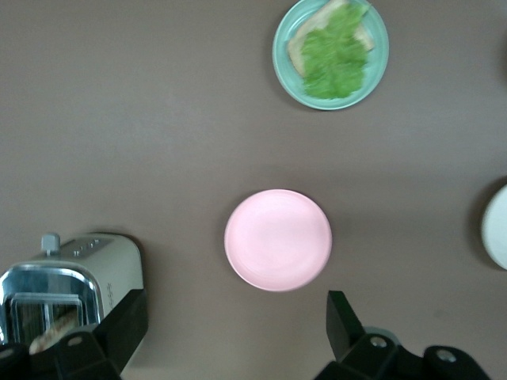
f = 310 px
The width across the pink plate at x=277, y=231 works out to 0.20 m.
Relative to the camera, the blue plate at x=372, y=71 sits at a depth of 0.54 m.
